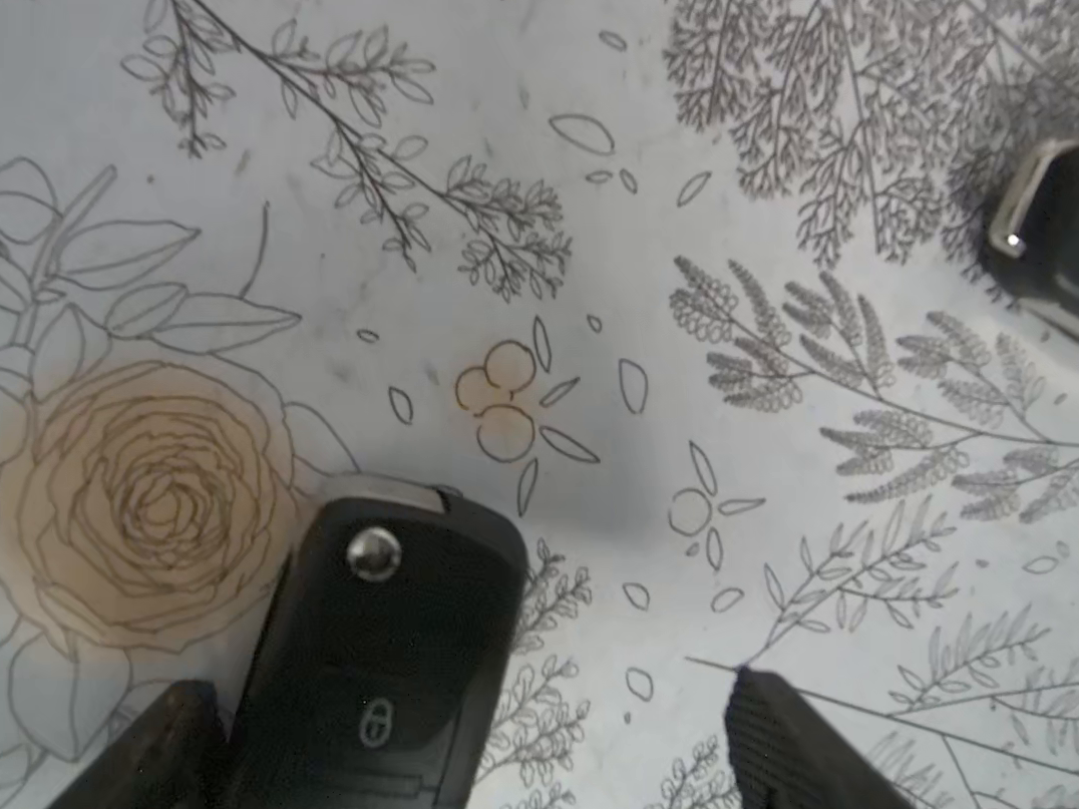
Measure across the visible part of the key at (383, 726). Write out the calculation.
Real size ≈ 3.3 cm
Edges: (248, 676), (480, 762)
Size in pixels = √((480 - 248)² + (762 - 676)²) = 247 px
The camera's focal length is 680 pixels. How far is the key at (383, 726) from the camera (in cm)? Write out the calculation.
Depth = focal length · real size / size in pixels = 680 · 3.3 / 247 = 9.1 cm
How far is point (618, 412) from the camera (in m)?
0.111
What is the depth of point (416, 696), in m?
0.088
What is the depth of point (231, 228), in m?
0.093
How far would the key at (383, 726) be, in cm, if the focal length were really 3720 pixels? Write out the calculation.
Depth = focal length · real size / size in pixels = 3720 · 3.3 / 247 = 49.7 cm
